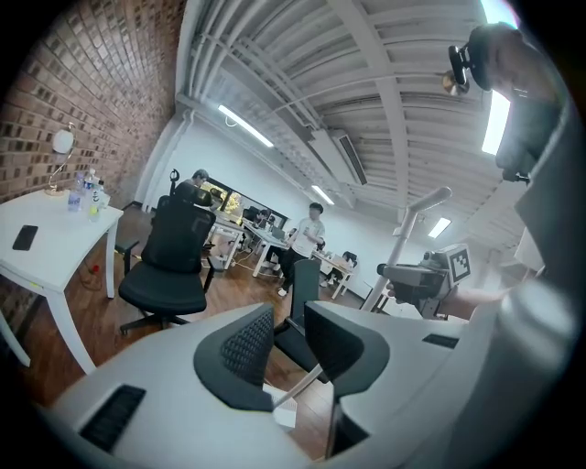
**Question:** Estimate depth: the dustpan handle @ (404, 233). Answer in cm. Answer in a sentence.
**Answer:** The z-distance from the camera to the dustpan handle @ (404, 233) is 24 cm.

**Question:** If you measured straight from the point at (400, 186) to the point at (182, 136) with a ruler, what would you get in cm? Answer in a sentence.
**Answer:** The 3D distance between the point at (400, 186) and the point at (182, 136) comes to 473 cm.

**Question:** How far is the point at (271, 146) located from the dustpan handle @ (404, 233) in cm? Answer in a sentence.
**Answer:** The real-world distance between the point at (271, 146) and the dustpan handle @ (404, 233) is approximately 280 cm.

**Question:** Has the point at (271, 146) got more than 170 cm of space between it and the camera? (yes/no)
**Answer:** Yes.

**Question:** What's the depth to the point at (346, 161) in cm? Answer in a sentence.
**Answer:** From the lens, the point at (346, 161) is about 240 cm away.

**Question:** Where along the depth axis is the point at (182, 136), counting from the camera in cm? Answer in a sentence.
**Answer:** Along the camera's viewing axis, the point at (182, 136) is 231 cm out.

